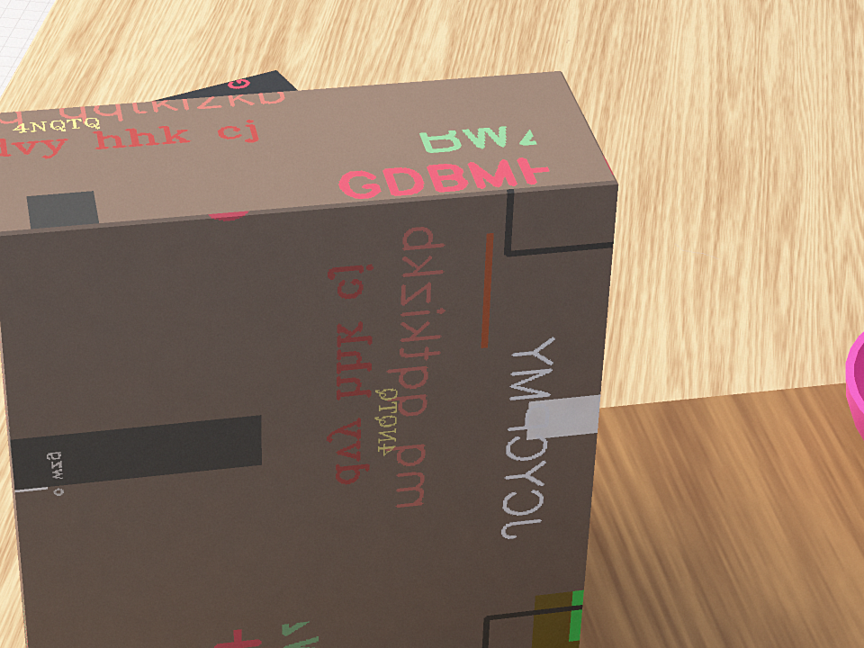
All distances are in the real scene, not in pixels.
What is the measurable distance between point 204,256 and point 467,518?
12.0 centimetres

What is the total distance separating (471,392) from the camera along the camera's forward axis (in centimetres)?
66.9

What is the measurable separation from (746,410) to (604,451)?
0.060 meters

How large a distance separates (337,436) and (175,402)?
4.6 centimetres

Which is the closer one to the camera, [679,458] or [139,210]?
[139,210]

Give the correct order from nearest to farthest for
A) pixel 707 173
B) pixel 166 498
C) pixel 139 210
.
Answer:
pixel 139 210
pixel 166 498
pixel 707 173

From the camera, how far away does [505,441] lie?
0.681 metres

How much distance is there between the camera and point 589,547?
834 mm

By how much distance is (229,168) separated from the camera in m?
0.639

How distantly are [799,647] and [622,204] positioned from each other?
272mm

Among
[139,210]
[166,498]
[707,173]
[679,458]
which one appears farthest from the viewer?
[707,173]

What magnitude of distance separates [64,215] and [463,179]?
103mm

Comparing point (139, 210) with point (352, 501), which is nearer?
point (139, 210)

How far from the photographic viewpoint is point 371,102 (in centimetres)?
67.0

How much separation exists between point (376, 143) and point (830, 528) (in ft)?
0.898

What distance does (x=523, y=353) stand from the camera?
0.665 m

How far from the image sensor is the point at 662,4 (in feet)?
3.820

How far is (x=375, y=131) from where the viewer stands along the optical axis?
0.657 meters

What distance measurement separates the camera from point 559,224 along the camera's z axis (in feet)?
2.111

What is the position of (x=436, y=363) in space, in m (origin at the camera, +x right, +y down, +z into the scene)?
(0.001, 0.011, 0.661)

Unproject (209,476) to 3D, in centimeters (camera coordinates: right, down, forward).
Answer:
(-6.0, 4.1, 66.7)

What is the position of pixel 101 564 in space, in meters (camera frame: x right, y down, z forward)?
(-0.091, 0.066, 0.677)
